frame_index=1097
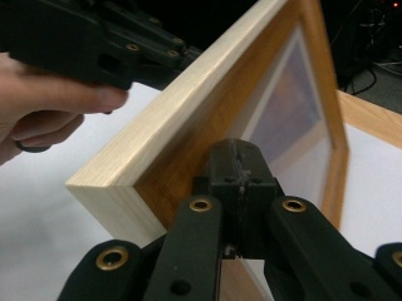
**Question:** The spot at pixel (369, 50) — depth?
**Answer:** 1591 mm

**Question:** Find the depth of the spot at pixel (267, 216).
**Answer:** 75 mm

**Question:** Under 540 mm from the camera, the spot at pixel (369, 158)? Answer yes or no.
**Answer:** yes

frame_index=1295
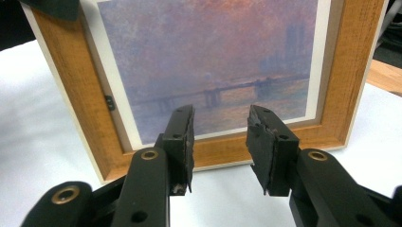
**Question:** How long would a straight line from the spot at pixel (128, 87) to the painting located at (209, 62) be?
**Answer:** 68 mm

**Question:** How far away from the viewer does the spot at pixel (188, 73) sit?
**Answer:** 164 mm

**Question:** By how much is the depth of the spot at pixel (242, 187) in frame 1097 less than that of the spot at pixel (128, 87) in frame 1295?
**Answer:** 89 mm

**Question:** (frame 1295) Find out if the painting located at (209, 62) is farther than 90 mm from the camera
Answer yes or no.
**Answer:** yes

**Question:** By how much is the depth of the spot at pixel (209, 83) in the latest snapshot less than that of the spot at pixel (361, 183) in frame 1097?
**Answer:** 118 mm

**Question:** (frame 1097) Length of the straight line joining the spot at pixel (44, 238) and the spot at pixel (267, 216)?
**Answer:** 275 mm

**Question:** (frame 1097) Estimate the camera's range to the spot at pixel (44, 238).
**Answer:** 275 mm

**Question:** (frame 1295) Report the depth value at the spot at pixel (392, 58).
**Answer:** 1329 mm

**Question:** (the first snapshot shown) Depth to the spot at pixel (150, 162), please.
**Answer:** 83 mm

